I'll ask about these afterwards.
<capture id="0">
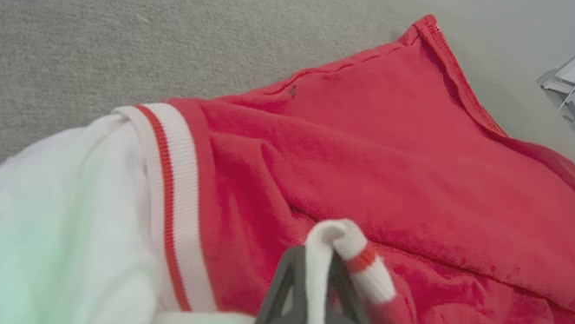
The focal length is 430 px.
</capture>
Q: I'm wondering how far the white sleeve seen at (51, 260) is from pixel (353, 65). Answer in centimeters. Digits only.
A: 19.9
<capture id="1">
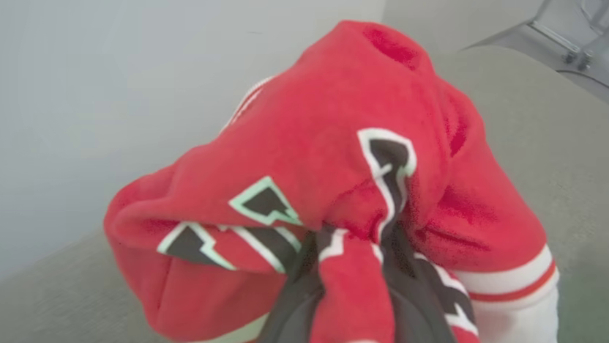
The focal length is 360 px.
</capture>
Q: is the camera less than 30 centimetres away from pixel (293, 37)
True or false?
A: false
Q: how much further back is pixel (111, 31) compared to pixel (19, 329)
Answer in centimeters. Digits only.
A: 7.0
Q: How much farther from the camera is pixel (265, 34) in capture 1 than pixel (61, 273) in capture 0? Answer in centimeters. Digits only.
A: 32.5
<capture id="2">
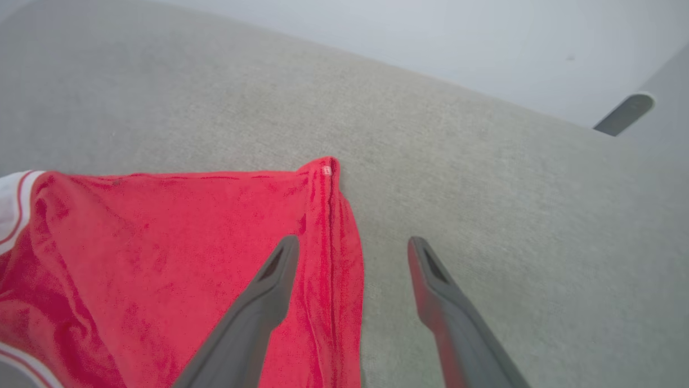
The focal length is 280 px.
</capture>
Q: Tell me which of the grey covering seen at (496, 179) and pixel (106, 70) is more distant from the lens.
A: pixel (106, 70)
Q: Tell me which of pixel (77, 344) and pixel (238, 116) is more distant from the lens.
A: pixel (238, 116)
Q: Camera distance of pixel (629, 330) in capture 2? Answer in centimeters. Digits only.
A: 19.5
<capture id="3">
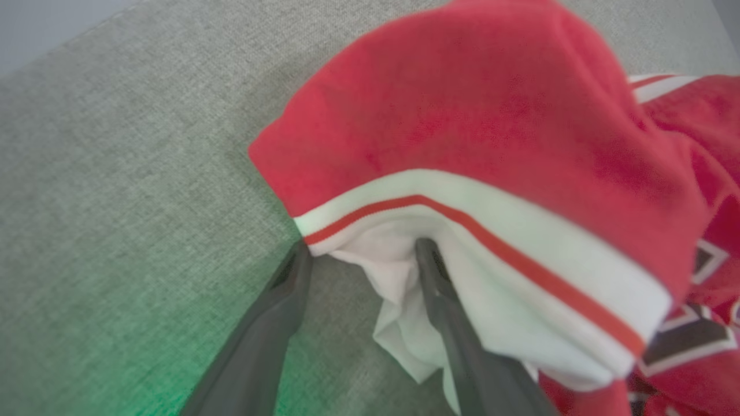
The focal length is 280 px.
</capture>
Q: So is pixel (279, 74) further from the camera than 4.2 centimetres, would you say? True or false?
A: true
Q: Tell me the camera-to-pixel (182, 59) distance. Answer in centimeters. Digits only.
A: 9.1
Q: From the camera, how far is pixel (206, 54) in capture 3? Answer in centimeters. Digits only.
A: 9.4
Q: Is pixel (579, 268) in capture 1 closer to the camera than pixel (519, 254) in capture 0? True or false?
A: false
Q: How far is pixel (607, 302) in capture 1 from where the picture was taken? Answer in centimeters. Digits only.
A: 28.7
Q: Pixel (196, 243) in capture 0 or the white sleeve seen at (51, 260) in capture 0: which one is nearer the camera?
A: white sleeve seen at (51, 260) in capture 0
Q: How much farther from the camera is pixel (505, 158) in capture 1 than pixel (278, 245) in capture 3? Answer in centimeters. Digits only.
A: 29.7
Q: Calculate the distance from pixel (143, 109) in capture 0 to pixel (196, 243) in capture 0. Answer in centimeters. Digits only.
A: 4.9
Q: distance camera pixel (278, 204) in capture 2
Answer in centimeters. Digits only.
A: 23.5
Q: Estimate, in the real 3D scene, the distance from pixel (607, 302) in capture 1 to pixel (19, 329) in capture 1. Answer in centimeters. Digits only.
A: 47.0
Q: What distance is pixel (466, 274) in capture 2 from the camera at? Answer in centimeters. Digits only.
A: 21.0
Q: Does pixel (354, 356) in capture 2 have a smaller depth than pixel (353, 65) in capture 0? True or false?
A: true
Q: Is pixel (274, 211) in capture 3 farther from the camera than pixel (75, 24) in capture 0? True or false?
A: false
